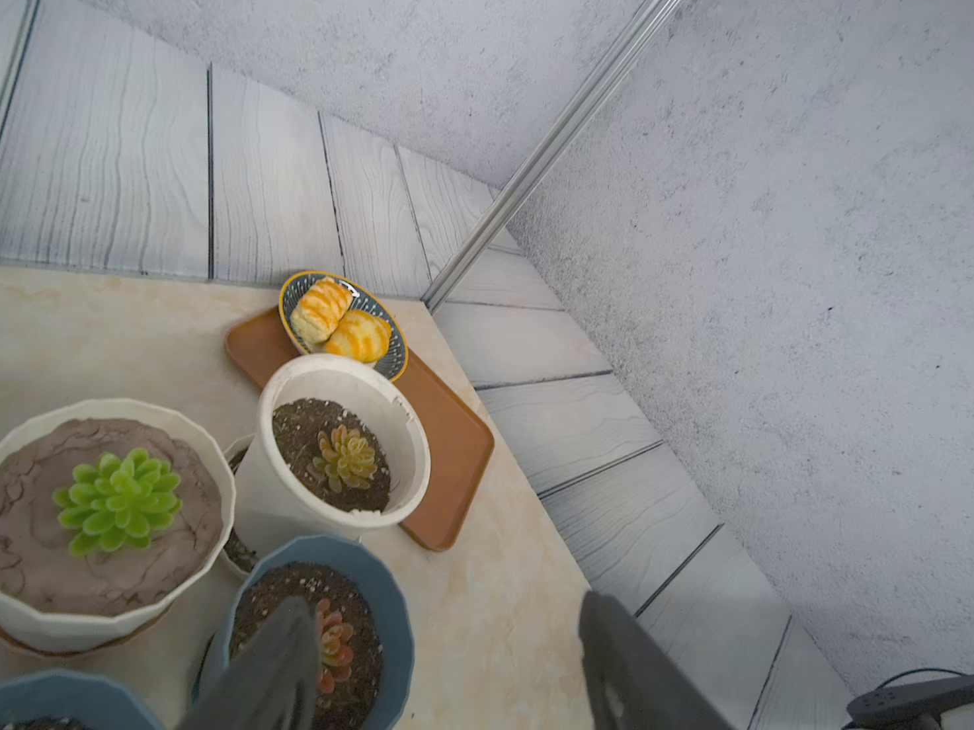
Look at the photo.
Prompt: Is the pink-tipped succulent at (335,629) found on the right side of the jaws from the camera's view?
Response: No.

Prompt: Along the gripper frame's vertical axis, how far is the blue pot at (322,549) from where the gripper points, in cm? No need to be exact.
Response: Down: 20 cm.

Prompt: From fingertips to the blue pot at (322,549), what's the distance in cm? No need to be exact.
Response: Approximately 28 cm.

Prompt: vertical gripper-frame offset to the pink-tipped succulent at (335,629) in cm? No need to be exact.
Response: Down: 23 cm.

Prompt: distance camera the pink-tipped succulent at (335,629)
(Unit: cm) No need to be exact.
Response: Approximately 33 cm.

